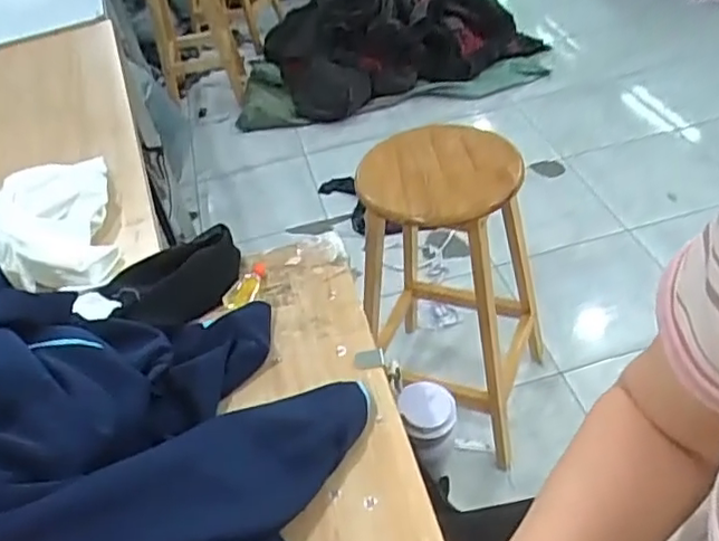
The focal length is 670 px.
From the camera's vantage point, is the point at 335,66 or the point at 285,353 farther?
the point at 335,66

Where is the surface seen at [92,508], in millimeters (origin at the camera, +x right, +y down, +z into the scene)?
(-174, 155, 439)

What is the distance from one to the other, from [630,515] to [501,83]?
2.099m

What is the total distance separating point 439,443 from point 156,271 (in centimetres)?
36.2

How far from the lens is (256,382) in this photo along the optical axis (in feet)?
2.139

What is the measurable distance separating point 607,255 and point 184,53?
1.769m

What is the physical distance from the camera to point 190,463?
50.3cm

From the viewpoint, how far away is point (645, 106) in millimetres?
2104

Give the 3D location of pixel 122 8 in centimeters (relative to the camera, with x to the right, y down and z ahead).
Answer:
(-88.5, -97.6, 251.4)

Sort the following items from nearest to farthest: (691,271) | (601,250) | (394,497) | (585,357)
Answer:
(691,271) → (394,497) → (585,357) → (601,250)

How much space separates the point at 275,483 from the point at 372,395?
0.125 metres

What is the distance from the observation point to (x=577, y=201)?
1903 mm

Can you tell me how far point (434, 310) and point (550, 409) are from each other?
388 millimetres

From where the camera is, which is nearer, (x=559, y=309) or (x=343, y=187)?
(x=559, y=309)

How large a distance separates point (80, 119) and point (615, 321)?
1226 millimetres

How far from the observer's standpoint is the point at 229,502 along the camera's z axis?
20.01 inches

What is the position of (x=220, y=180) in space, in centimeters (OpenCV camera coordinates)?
(-49.1, -31.8, 238.4)

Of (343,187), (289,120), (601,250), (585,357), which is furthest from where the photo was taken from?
(289,120)

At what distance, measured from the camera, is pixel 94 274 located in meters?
0.866

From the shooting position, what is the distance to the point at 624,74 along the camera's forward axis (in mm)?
2207

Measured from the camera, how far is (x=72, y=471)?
0.447 metres

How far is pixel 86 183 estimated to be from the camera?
0.954 meters

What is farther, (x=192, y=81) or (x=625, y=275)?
(x=192, y=81)
